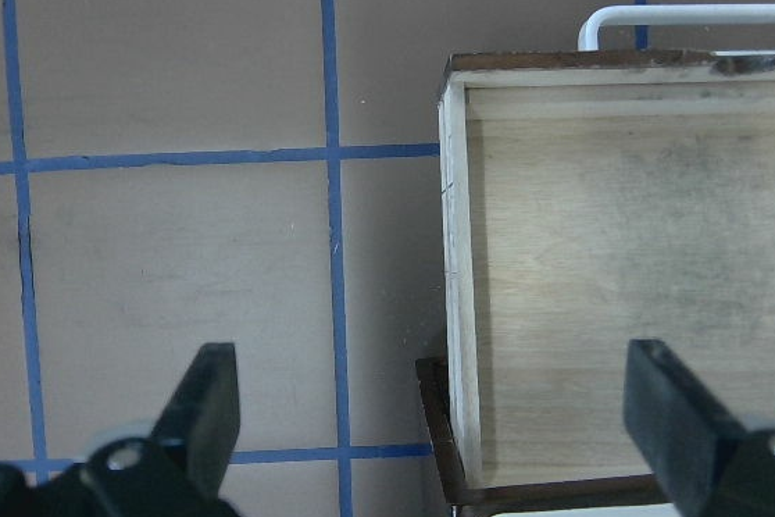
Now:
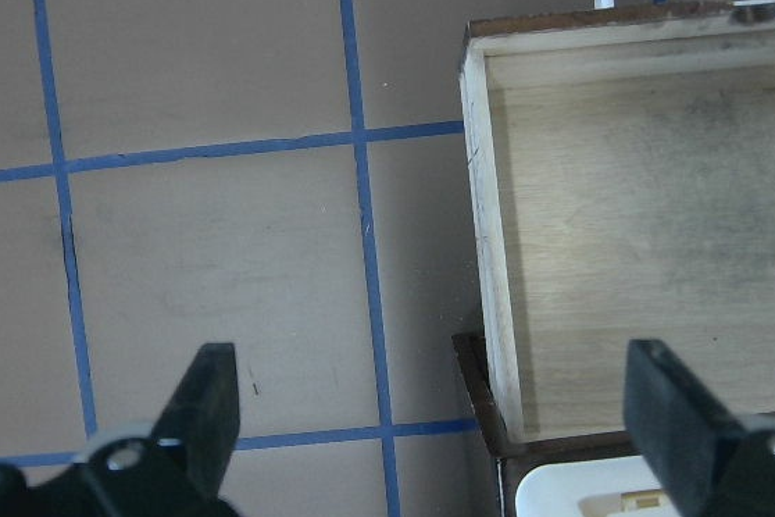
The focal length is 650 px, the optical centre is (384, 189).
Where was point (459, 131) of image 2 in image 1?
[434, 154]
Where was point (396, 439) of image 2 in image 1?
[353, 461]
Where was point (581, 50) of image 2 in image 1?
[562, 89]
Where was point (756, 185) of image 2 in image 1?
[725, 232]
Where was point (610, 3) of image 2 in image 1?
[594, 43]
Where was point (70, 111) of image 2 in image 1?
[34, 109]
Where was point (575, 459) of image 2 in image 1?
[532, 508]
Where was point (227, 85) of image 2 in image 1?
[200, 92]
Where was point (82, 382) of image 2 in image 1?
[31, 389]
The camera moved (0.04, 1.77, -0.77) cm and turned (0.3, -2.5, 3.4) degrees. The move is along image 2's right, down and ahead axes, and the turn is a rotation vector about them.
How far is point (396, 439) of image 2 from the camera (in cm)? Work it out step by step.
Match in image 1: (353, 461)
Lens distortion: small
Corrected for the turn = (353, 461) rotated by (-0.3, 2.5, -3.4) degrees = (398, 465)
Parallax in y = 465 - 439 = 26 px
Pixels from centre = 465 - 189 = 276 px
Depth = (focal length * move down - pixels from centre * move ahead) / parallax = (650 * 1.77 - 276 * (-0.77)) / 26 = (1150.5 - (-212.52)) / 26 = 1363.02 / 26 = 52.4 cm
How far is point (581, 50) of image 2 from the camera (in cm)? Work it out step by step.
Match in image 1: (562, 89)
Lens distortion: small
Corrected for the turn = (562, 89) rotated by (-0.3, 2.5, -3.4) degrees = (586, 80)
Parallax in y = 80 - 50 = 30 px
Pixels from centre = 80 - 189 = -109 px
Depth = (focal length * move down - pixels from centre * move ahead) / parallax = (650 * 1.77 - (-109) * (-0.77)) / 30 = (1150.5 - 83.93) / 30 = 1066.57 / 30 = 35.6 cm
